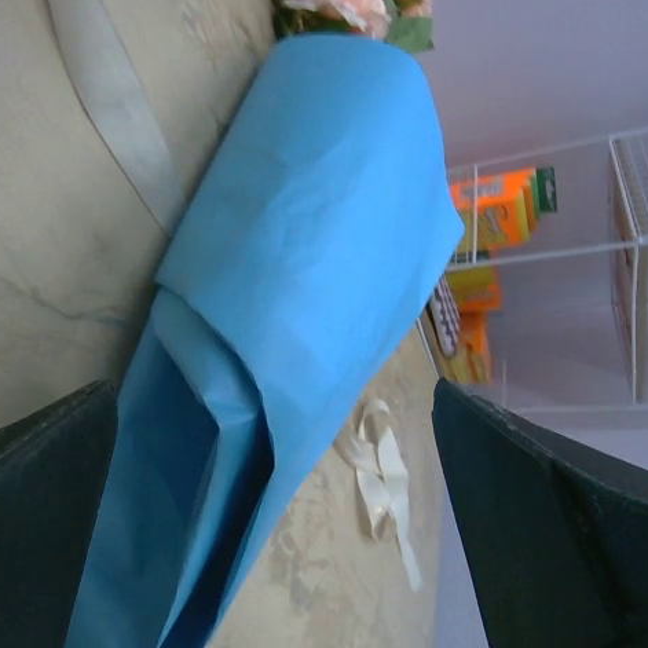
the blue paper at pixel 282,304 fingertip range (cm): 5.1
